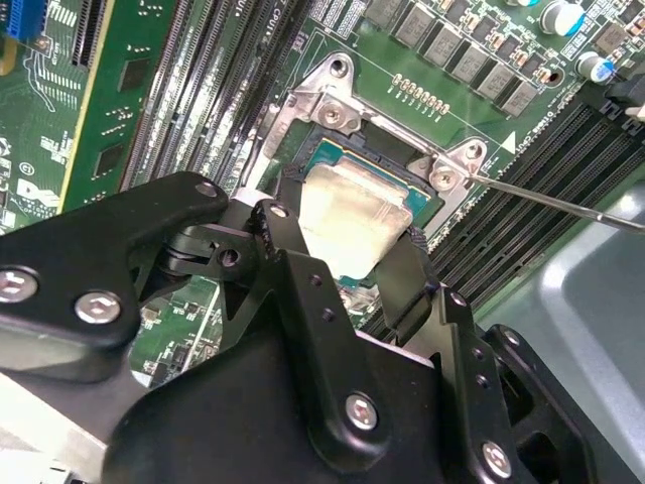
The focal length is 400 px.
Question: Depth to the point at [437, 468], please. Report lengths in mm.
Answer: roughly 68 mm

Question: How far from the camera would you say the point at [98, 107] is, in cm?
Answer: roughly 10.4 cm

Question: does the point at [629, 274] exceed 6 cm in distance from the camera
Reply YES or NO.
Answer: YES

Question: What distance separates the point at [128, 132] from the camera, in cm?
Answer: roughly 12.7 cm

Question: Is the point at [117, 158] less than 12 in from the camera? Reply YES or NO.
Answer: YES

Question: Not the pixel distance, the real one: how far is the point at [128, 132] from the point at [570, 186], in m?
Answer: roughly 0.157 m

